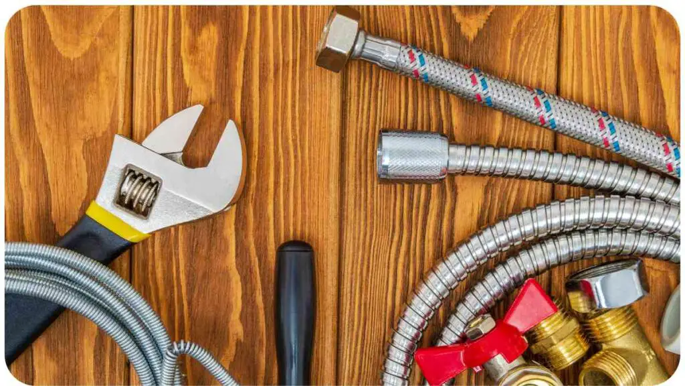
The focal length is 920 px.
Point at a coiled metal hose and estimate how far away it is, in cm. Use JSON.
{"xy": [506, 241], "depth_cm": 43.7}
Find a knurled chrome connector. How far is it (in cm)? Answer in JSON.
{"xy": [412, 156], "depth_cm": 42.6}
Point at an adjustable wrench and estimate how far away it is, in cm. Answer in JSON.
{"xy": [138, 208], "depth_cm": 43.8}
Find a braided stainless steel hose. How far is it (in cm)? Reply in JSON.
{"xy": [494, 94], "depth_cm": 43.6}
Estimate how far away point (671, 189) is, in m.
0.44
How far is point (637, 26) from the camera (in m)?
0.46
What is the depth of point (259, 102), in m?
0.45
